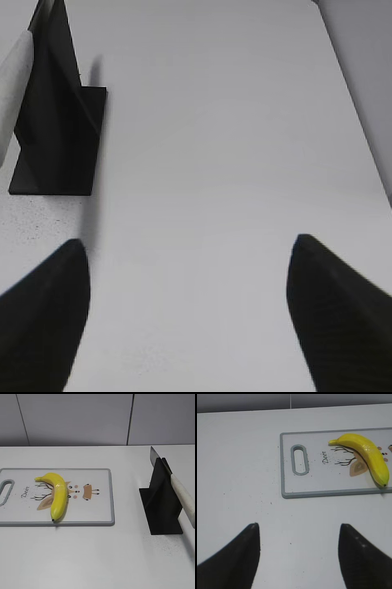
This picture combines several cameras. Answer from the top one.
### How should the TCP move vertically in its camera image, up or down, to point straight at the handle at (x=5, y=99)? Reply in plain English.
Going by the hand-eye camera, the hand must shift toward the handle at (x=5, y=99) up.

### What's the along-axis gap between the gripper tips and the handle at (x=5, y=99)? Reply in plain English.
Measured along the approach axis, the fingertips are short of the handle at (x=5, y=99) by 172 mm.

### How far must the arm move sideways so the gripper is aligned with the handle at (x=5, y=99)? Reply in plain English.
The lateral shift required before the jaws line up with the handle at (x=5, y=99) is 119 mm to the left.

